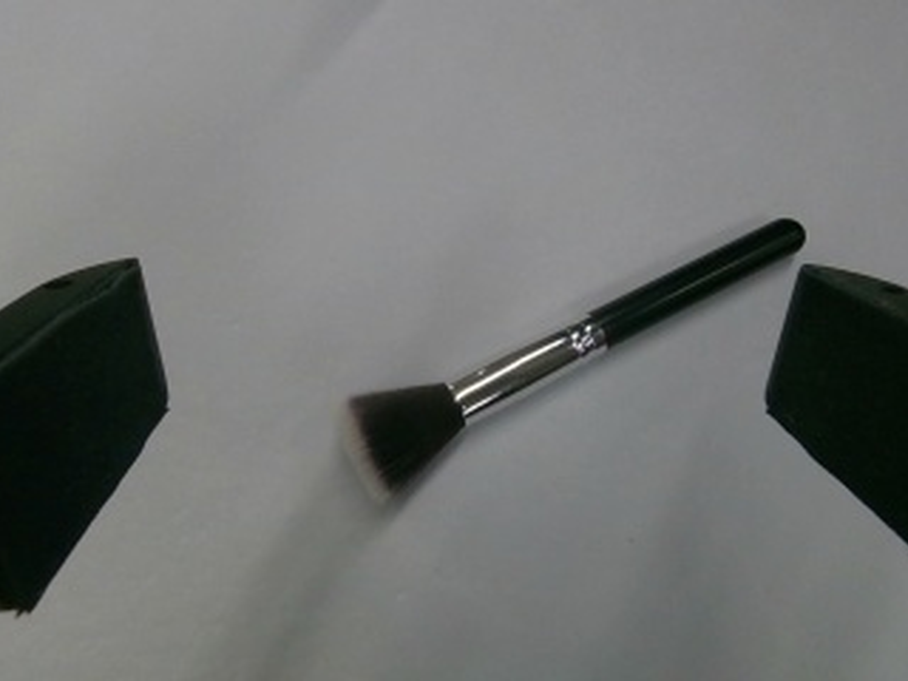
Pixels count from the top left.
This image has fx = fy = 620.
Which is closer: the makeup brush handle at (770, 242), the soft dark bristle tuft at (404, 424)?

the soft dark bristle tuft

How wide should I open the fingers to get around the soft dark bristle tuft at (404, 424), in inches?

1.2 in

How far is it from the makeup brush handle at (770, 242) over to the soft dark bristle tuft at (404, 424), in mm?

122 mm

